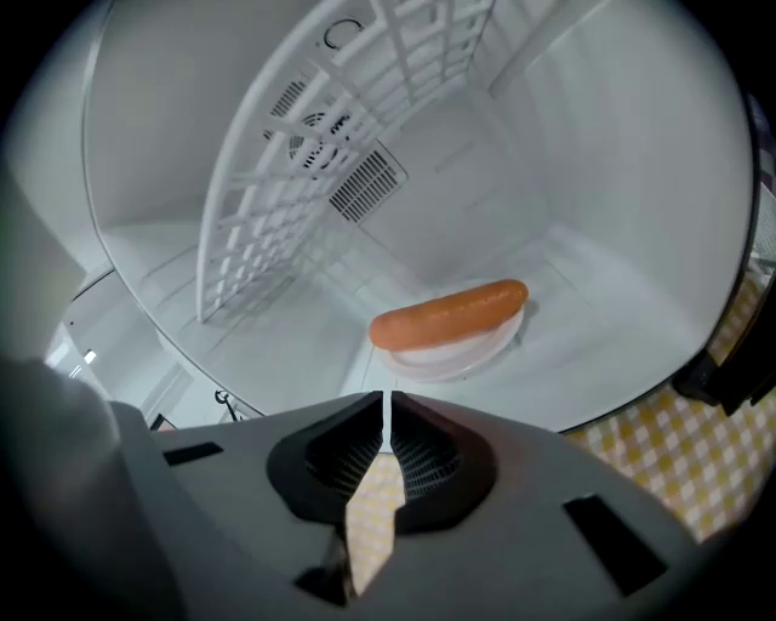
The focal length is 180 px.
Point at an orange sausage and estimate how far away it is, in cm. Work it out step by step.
Position in the image: (458, 315)
Endpoints: (444, 297), (455, 339)
Apparent size = √((455 − 444)² + (339 − 297)²) = 43 px
True size ≈ 4.1 cm
Depth = focal length × true size / apparent size = 180 × 4.1 / 43 = 17.2 cm
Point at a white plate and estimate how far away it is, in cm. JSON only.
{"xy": [443, 363], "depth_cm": 15.6}
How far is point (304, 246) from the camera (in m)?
0.238
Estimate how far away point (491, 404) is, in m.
0.103
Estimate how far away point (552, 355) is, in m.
0.093
